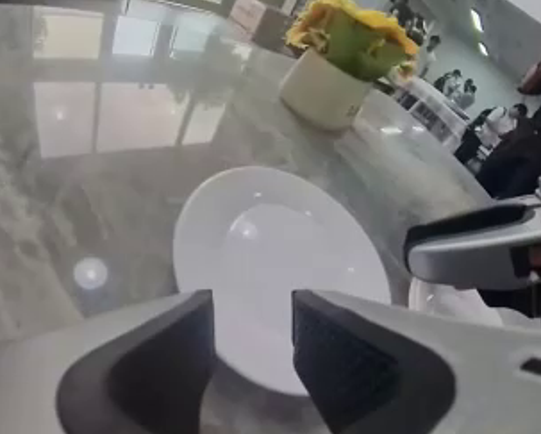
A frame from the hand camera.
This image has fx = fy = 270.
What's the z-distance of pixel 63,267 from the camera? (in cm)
11.4
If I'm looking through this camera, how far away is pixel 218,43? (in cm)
37.2
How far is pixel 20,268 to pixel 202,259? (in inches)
3.7
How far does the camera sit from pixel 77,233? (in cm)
12.6
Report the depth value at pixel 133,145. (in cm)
17.6
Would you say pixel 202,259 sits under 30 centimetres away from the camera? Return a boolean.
True
